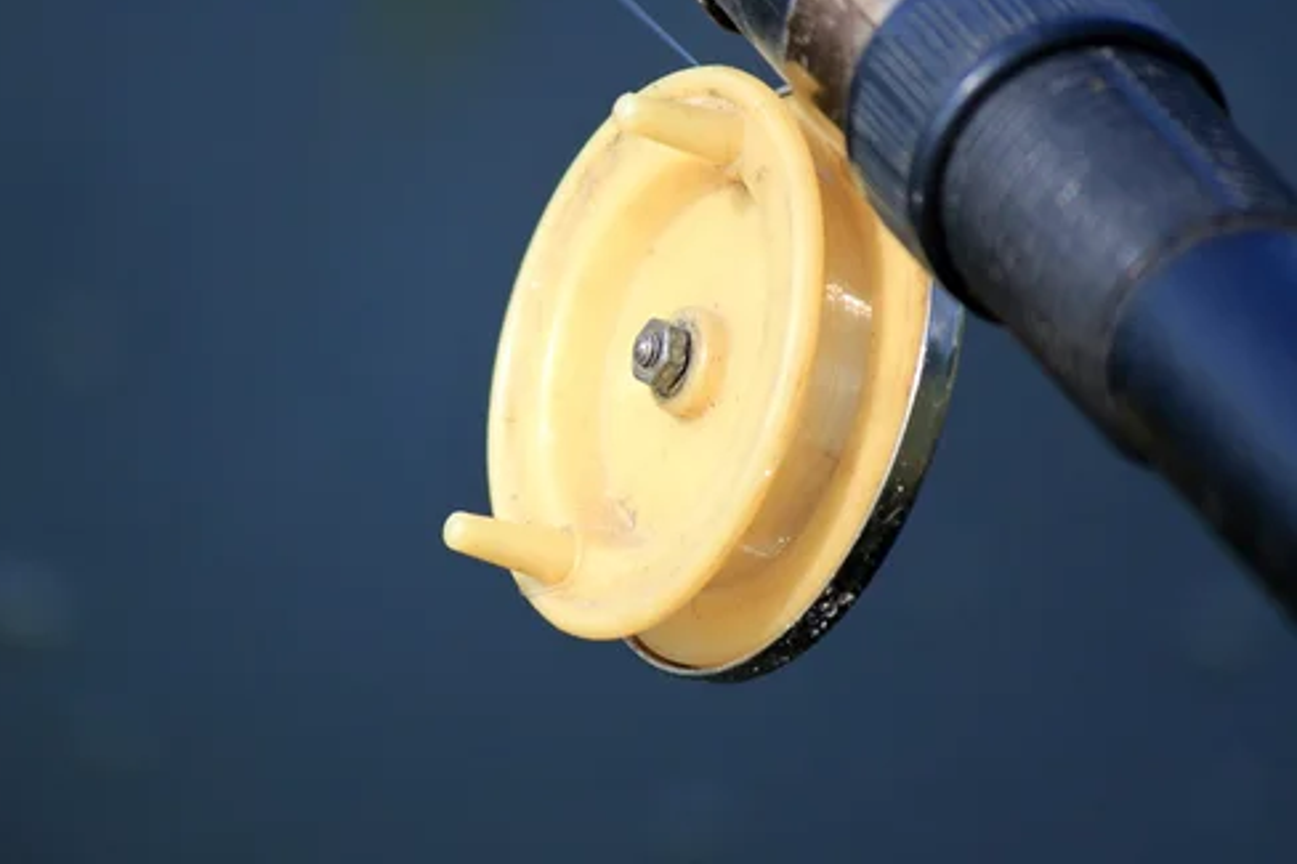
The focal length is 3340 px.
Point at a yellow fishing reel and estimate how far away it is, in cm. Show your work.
Pixel: (710, 386)
Opposite edges: (668, 668), (753, 78)
Size in pixels = √((753 - 668)² + (668 - 78)²) = 596 px
Actual size ≈ 7.2 cm
Depth = focal length × actual size / size in pixels = 3340 × 7.2 / 596 = 40.3 cm
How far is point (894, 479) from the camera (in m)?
0.39
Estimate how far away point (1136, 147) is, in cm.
31.9
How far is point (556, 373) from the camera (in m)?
0.44
